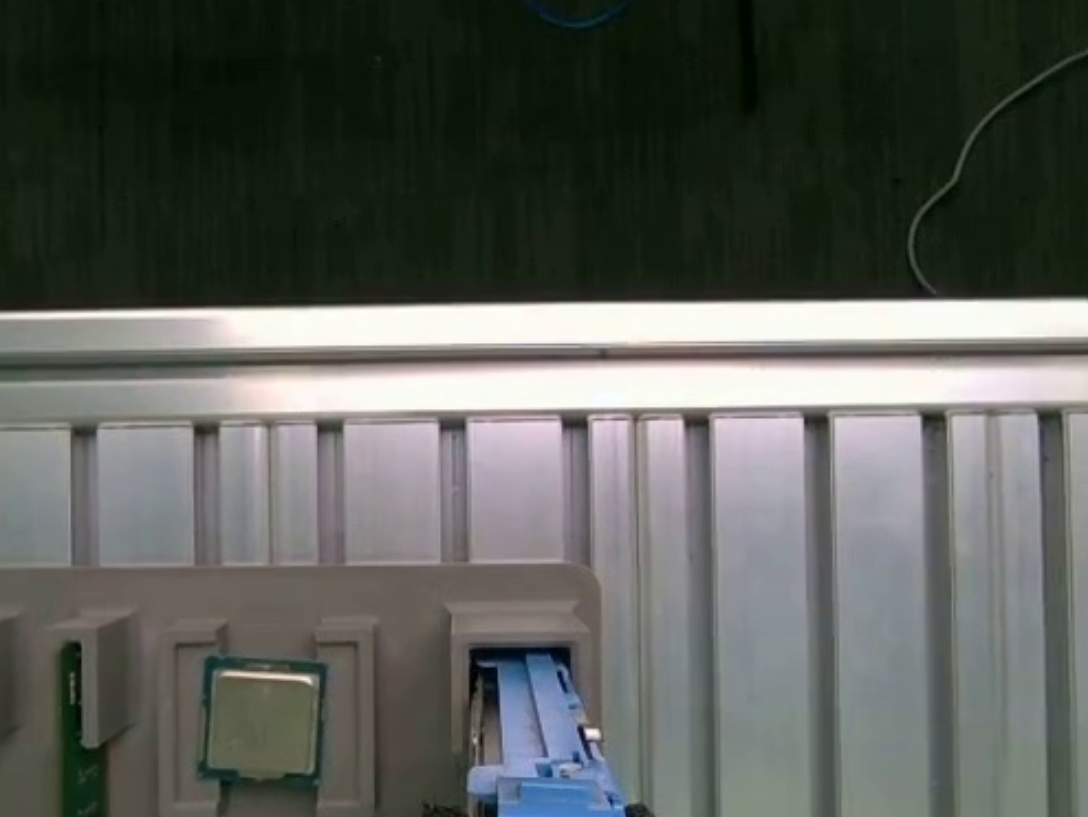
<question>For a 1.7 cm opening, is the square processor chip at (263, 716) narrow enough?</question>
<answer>No.</answer>
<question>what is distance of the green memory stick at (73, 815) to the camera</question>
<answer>Maybe 24.9 cm.</answer>
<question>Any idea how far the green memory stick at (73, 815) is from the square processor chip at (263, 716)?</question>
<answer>Roughly 6.0 cm.</answer>
